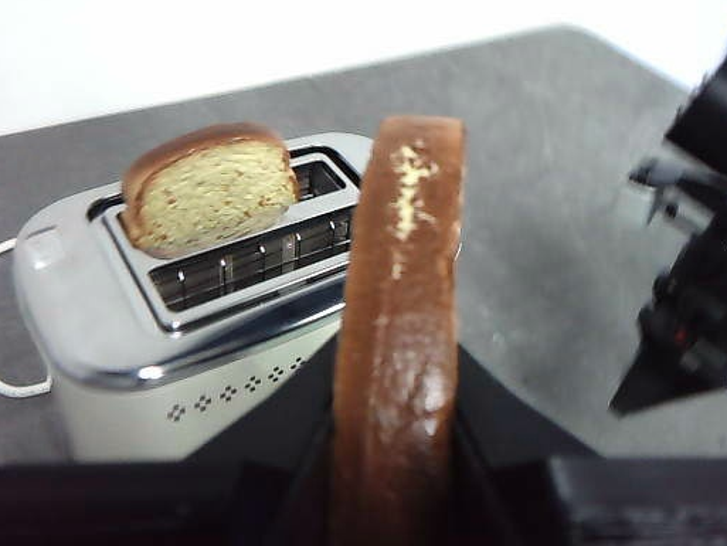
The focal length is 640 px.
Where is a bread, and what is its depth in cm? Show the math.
Pixel: (400, 291)
Endpoints: (341, 329), (456, 333)
Size in the image = √((456 − 341)² + (333 − 329)²) = 115 px
Actual size ≈ 1.6 cm
Depth = focal length × actual size / size in the image = 640 × 1.6 / 115 = 8.9 cm
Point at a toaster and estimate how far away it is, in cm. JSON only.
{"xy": [169, 333], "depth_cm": 32.6}
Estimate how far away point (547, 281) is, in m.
0.66
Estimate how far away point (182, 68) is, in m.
0.79
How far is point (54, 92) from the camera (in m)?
0.72
